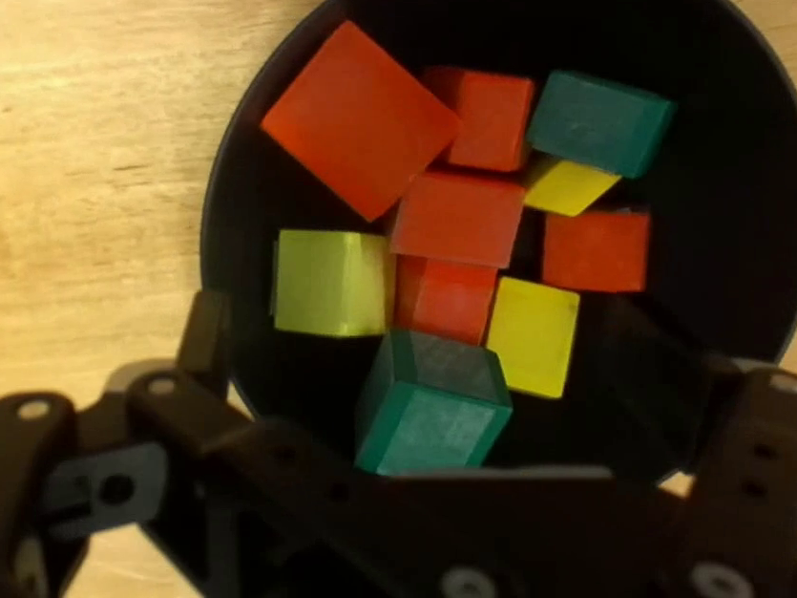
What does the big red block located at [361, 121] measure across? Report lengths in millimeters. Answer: About 46 millimeters.
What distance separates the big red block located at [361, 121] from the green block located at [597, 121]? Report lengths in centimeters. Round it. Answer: That's roughly 7 centimeters.
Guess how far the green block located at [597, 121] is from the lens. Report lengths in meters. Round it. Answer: The green block located at [597, 121] sits about 0.21 meters away.
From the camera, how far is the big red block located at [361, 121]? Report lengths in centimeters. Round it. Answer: Around 21 centimeters.
